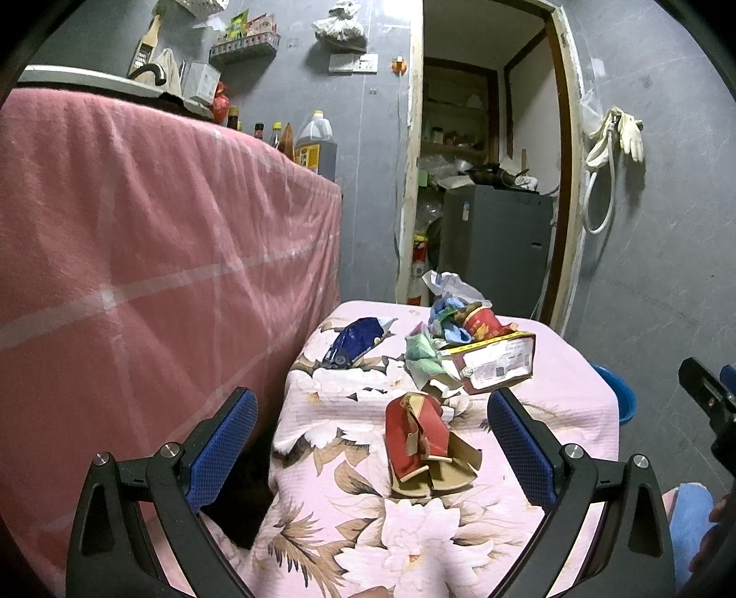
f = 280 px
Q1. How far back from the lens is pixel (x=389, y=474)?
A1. About 199 mm.

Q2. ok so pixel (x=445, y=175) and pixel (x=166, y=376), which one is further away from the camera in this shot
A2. Pixel (x=445, y=175).

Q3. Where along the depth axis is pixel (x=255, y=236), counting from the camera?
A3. About 257 mm.

